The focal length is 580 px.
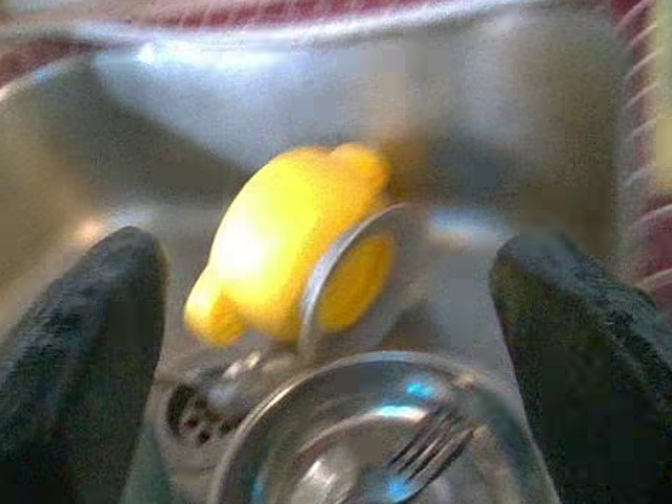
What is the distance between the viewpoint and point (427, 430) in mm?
242

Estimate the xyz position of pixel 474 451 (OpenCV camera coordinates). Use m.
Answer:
(0.053, 0.076, 0.229)

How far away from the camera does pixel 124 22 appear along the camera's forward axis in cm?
35.9

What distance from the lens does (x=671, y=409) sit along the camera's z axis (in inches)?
2.52

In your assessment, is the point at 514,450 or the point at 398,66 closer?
the point at 514,450

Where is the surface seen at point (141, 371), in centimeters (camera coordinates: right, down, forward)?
(-2.9, 1.8, 8.4)

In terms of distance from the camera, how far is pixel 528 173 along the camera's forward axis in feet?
0.975

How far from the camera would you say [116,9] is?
38.6 centimetres

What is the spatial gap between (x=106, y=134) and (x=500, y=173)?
262 millimetres

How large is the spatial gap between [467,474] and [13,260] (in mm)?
326

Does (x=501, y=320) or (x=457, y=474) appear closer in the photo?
(x=501, y=320)

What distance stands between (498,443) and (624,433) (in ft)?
0.544

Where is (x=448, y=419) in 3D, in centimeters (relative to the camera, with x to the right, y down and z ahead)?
(4.5, 6.7, 24.0)

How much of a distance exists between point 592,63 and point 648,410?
0.203 m

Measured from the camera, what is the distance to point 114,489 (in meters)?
0.074

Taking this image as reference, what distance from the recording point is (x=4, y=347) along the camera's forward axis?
64 millimetres

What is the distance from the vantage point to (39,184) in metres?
0.387

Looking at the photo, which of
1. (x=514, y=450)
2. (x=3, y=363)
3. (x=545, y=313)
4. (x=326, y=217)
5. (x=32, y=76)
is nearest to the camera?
(x=3, y=363)

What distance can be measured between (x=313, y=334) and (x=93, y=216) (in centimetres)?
23.3

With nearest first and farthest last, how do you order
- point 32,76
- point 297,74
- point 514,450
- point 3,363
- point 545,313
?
point 3,363 < point 545,313 < point 514,450 < point 297,74 < point 32,76

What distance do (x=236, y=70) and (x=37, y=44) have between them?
0.162 metres

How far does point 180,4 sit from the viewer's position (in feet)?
1.158

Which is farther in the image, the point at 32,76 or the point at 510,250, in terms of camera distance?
the point at 32,76
